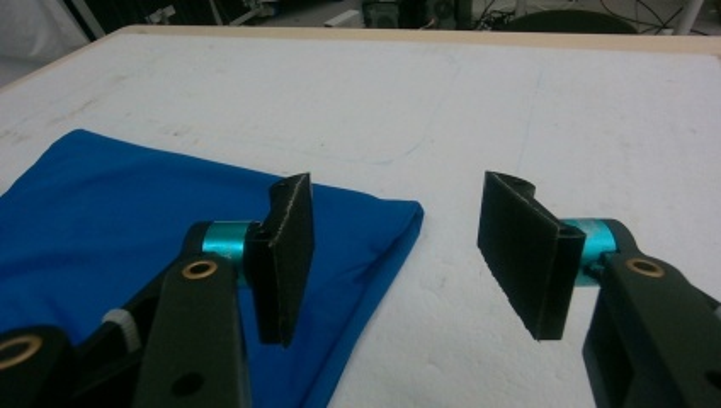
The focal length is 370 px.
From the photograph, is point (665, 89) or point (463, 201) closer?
point (463, 201)

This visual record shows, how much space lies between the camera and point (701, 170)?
8.55 inches

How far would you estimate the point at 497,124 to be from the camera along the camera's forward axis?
0.278m

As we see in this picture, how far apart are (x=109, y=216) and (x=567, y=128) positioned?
1.120 feet

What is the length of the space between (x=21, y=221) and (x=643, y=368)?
0.378 m

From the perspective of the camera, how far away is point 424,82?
0.340 metres

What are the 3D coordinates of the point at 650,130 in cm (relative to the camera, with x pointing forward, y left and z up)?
(24.8, -19.7, 5.0)

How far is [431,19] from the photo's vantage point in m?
1.550

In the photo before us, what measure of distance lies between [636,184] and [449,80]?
17.6 centimetres

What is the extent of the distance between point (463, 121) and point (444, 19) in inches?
58.52

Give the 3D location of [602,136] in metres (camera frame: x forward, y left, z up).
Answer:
(0.250, -0.166, 0.045)

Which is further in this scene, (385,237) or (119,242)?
(119,242)

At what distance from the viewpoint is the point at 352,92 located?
34.8 cm

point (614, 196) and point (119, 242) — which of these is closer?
point (614, 196)

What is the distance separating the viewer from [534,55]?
343 mm

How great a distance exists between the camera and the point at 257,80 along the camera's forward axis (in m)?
0.403

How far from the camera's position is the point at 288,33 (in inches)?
19.36

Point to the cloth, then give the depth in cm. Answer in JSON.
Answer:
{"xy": [109, 211], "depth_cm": 27.9}
